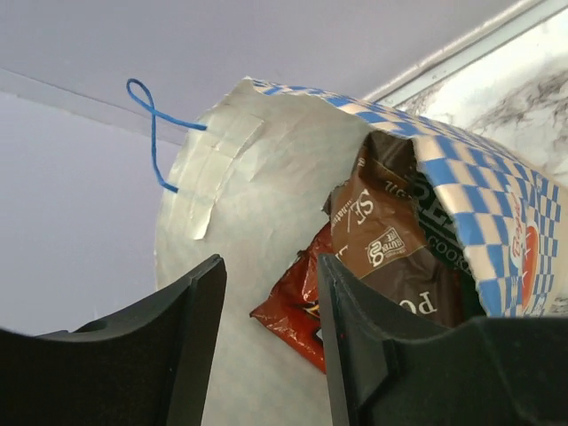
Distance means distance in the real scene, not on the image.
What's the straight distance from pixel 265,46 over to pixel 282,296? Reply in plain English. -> Roughly 11.1 inches.
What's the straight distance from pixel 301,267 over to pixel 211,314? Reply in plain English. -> Roughly 10.5 inches.
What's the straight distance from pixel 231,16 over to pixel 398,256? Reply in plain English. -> Roughly 11.5 inches.
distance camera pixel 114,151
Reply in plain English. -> 17.4 inches from the camera.
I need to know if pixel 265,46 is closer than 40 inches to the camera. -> yes
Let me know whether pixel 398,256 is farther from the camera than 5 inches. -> yes
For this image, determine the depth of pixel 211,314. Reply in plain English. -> 4.8 inches.
